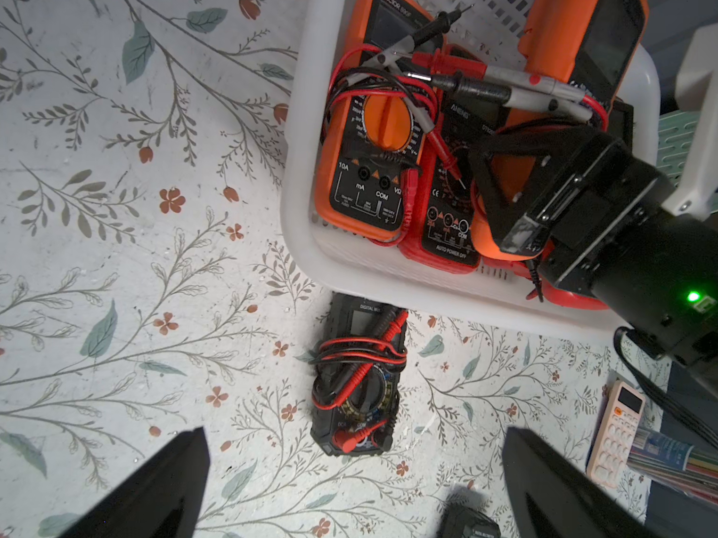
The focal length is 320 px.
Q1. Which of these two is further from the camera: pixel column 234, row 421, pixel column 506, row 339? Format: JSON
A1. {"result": "pixel column 506, row 339"}

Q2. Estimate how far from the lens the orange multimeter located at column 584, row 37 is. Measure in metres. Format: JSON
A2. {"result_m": 0.20}

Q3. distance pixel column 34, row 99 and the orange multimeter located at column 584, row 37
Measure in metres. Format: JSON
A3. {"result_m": 0.34}

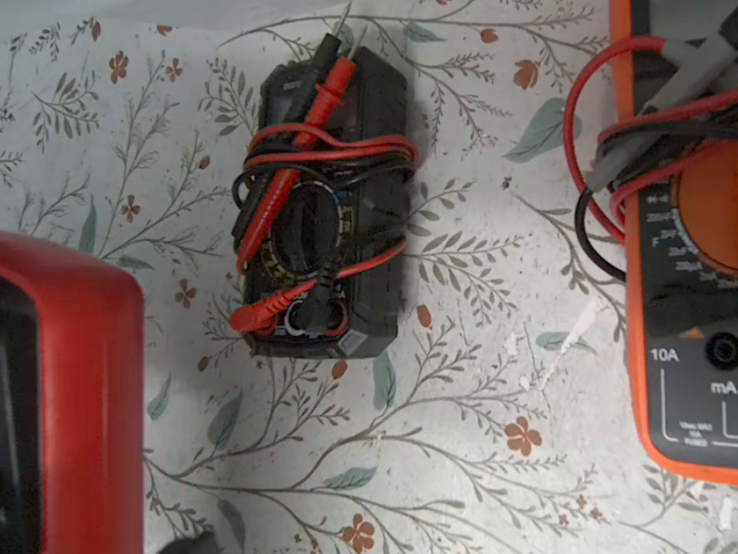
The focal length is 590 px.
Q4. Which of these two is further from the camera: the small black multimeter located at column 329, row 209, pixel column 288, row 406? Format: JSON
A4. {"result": "pixel column 288, row 406"}

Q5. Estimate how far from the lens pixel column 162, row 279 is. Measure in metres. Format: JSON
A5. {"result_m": 0.36}

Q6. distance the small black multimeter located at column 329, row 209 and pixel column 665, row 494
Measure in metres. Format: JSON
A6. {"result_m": 0.17}

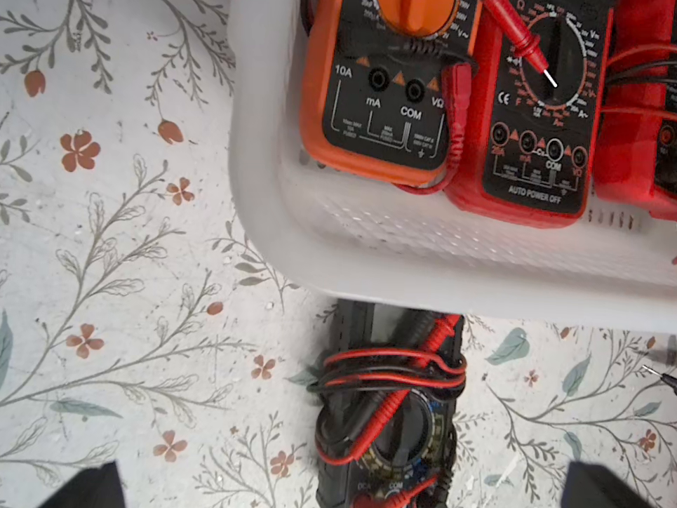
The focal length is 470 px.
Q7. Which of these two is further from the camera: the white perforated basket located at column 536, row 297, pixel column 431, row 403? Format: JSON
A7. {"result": "pixel column 431, row 403"}

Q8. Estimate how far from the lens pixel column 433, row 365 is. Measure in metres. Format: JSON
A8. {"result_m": 0.24}

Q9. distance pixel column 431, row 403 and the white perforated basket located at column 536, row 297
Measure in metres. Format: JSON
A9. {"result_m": 0.09}

